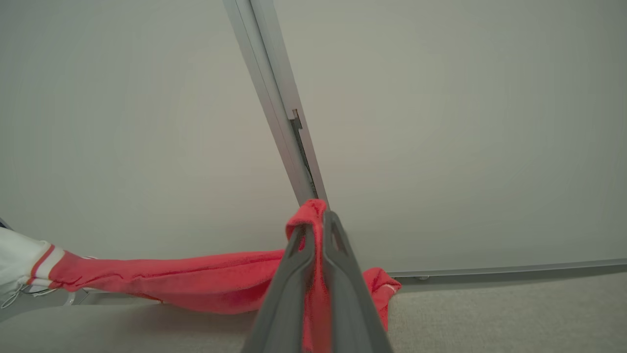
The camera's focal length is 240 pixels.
What distance is the point at (549,325) from the camera at, in inches?
about 6.7 inches
What's the depth of the point at (525,331) in this frame, in inches?
about 6.8 inches
What distance is there between the point at (549,325) and the point at (525,331), in inches?
about 0.7 inches
